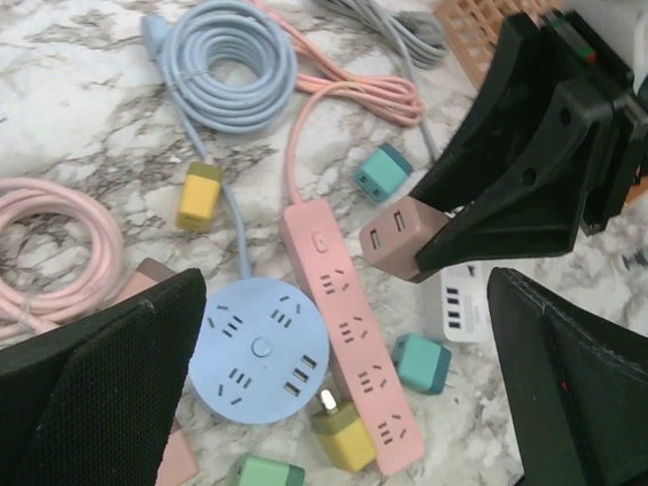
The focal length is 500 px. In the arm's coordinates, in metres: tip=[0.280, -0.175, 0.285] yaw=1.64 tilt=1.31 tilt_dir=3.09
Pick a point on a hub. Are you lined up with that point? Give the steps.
Hub: at (258, 354)
Going straight down, the gripper lands at: (214, 368)
Error right in the image ≈ 0.030 m
Error up in the image ≈ 0.011 m
Image right, in the arm's axes = (cos(yaw), sin(yaw)) = (cos(1.64), sin(1.64)) = (-0.069, 0.998)
Image up, in the arm's axes = (-sin(yaw), cos(yaw)) = (-0.998, -0.069)
Move = error right · image right + error up · image up = 0.030 · (-0.069, 0.998) + 0.011 · (-0.998, -0.069) = (-0.013, 0.029) m
Target = tip + move = (0.280, -0.175) + (-0.013, 0.029) = (0.267, -0.146) m
Distance to move = √((-0.013)² + 0.029²) = 0.032 m
Lined up (within 0.02 m)? 0.032 ≥ 0.02, so no
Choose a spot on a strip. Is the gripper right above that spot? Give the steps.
Strip: at (350, 326)
Going straight down, the gripper lands at: (214, 368)
Error right in the image ≈ 0.104 m
Error up in the image ≈ 0.038 m
Image right, in the arm's axes = (cos(yaw), sin(yaw)) = (cos(1.64), sin(1.64)) = (-0.069, 0.998)
Image up, in the arm's axes = (-sin(yaw), cos(yaw)) = (-0.998, -0.069)
Move = error right · image right + error up · image up = 0.104 · (-0.069, 0.998) + 0.038 · (-0.998, -0.069) = (-0.045, 0.101) m
Target = tip + move = (0.280, -0.175) + (-0.045, 0.101) = (0.235, -0.074) m
Distance to move = √((-0.045)² + 0.101²) = 0.111 m
Lined up (within 0.02 m)? 0.111 ≥ 0.02, so no
